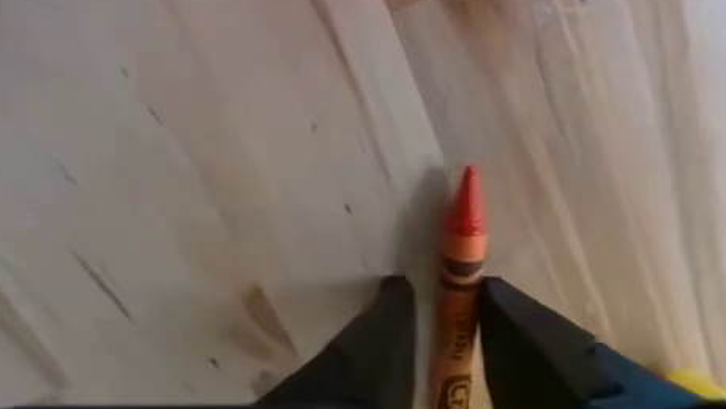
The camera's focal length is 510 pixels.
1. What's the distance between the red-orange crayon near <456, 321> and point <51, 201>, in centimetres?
About 7.9 cm, straight-line.
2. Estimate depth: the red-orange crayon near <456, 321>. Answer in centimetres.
Estimated at 10.2 cm.
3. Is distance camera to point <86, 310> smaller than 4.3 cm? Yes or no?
no
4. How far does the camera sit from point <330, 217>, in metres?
Point <330, 217> sits about 0.099 m away.
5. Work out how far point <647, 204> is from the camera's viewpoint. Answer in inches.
Close to 4.0 in.
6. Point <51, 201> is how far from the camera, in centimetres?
9.5 cm or so.
